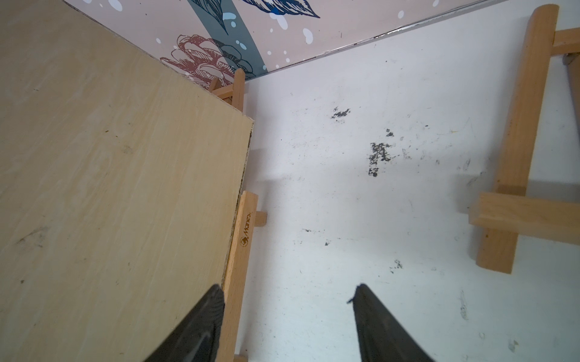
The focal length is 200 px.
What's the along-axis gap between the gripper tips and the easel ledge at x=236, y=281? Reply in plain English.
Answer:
91 millimeters more.
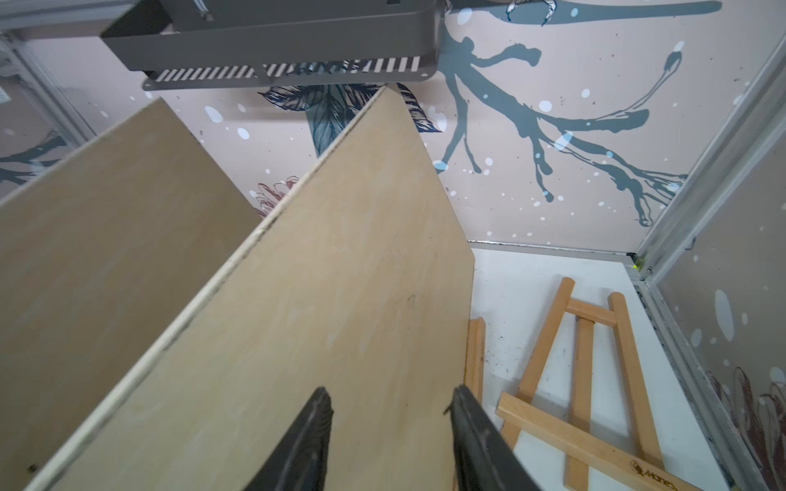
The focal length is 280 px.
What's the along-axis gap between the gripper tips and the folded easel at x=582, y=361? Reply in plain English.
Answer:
217 millimeters more.
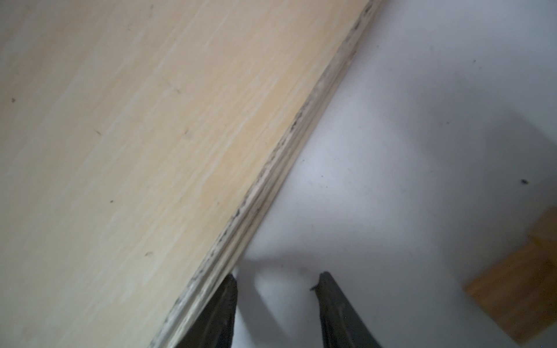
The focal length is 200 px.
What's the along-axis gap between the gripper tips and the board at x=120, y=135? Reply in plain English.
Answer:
34 millimeters more.
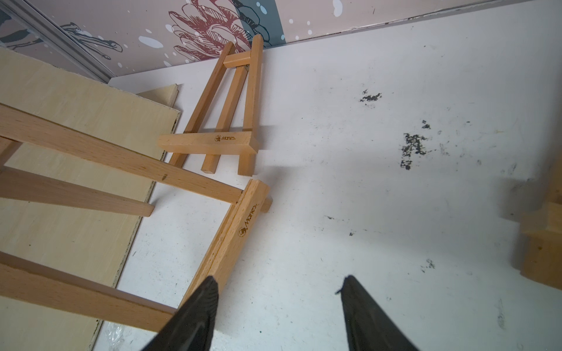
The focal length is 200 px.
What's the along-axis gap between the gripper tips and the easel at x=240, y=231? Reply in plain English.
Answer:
99 millimeters more.
